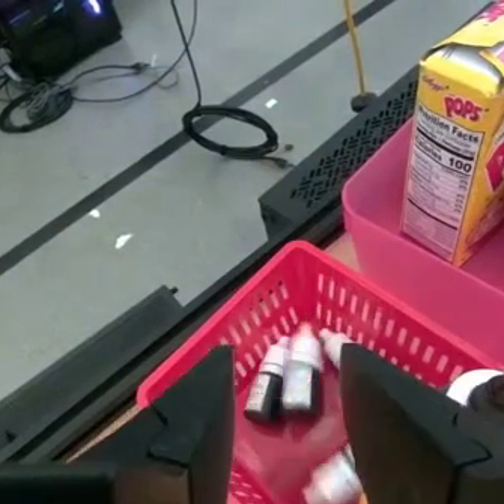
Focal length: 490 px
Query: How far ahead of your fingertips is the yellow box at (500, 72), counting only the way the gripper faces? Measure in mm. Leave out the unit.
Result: 107
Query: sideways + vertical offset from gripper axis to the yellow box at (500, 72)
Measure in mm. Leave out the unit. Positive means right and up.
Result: (91, 65)
